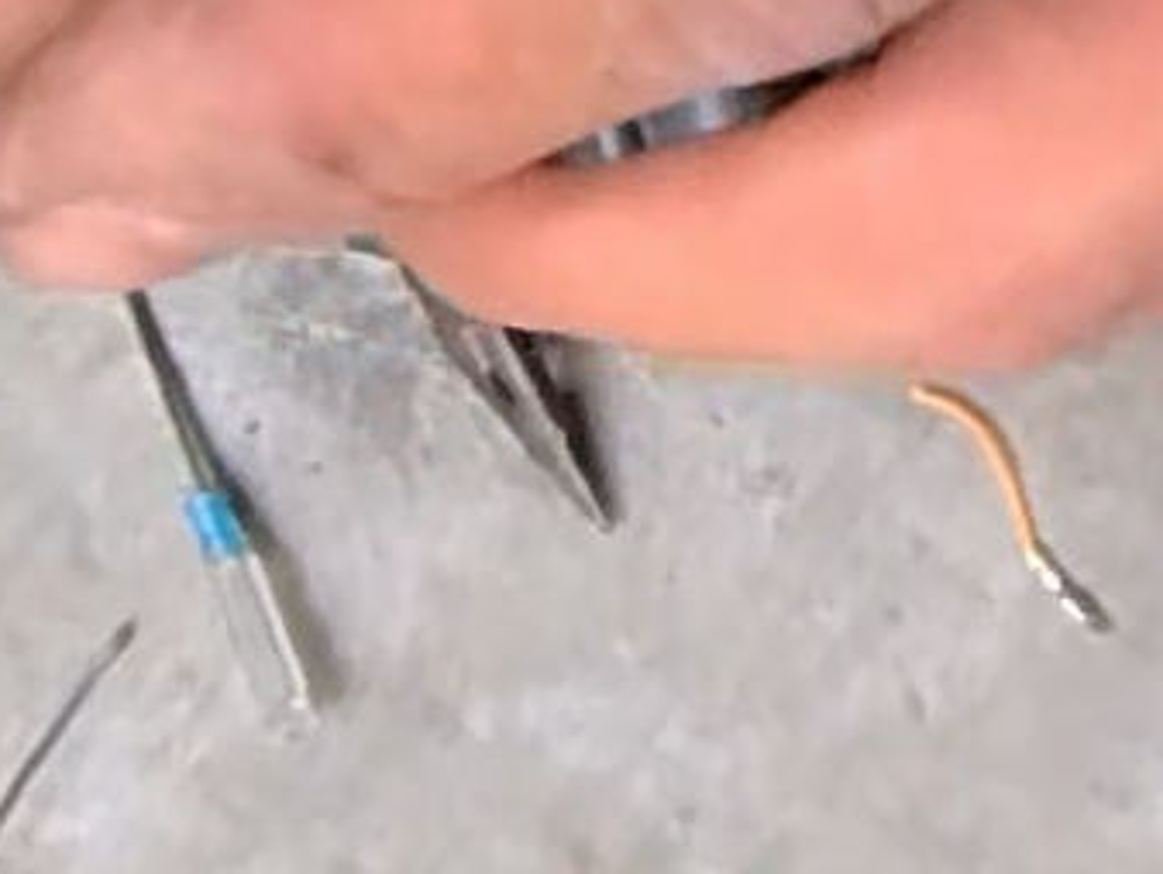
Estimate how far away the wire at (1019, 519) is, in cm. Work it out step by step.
Endpoints: (935, 384), (1108, 633)
Real size ≈ 6.2 cm
Apparent size = √((1108 - 935)² + (633 - 384)²) = 303 px
Focal length ≈ 2180 px
Distance = focal length · real size / apparent size = 2180 · 6.2 / 303 = 44.6 cm
